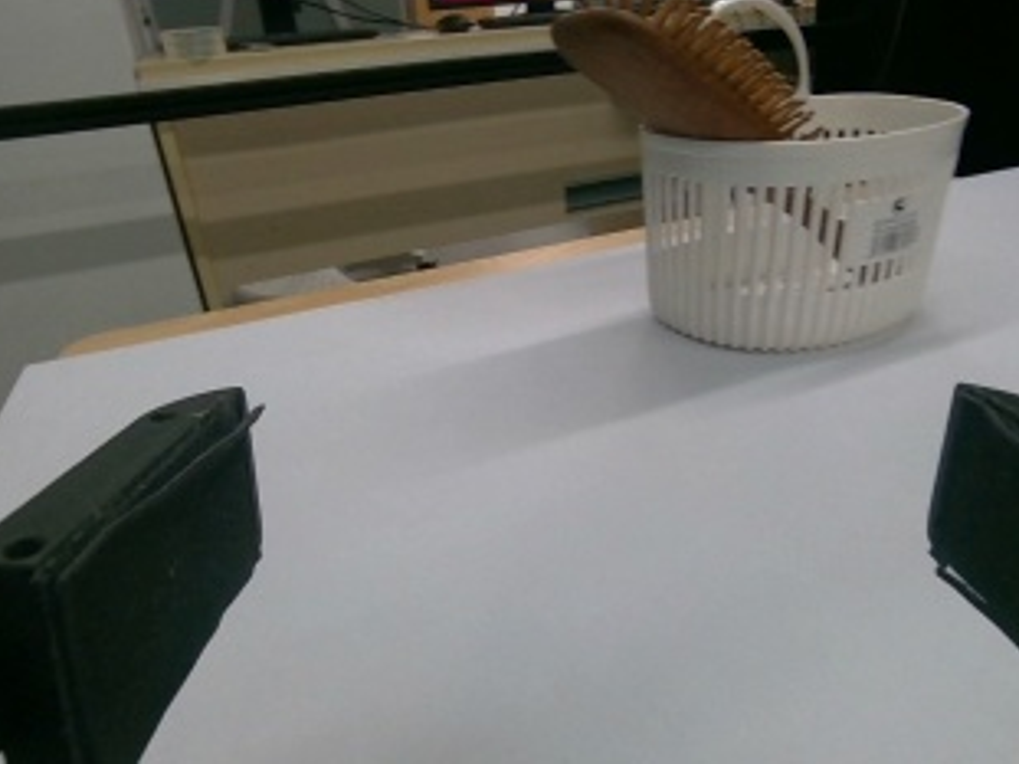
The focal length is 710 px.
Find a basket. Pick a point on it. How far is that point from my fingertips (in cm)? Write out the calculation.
Where the fingertips would meet: at (581, 411), depth ≈ 11.2 cm
Basket: at (791, 224), depth ≈ 30.8 cm
Ahead = object depth - fingertip depth = 30.8 - 11.2 = 19.6 cm
Right of the fingertips ≈ 11.0 cm
Down from the fingertips ≈ -7.0 cm
Straight-line distance = √(ahead² + right² + down²) = √(19.6² + 11.0² + (-7.0)²) = 23.5 cm
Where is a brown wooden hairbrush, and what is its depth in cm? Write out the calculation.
Pixel: (670, 60)
Edges: (644, 120), (719, 24)
Size in the image = √((719 - 644)² + (120 - 24)²) = 122 px
Physical size ≈ 4.9 cm
Distance = focal length × physical size / size in the image = 710 × 4.9 / 122 = 28.5 cm
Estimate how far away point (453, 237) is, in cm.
157.6
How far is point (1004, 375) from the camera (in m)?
0.31
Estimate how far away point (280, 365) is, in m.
0.37
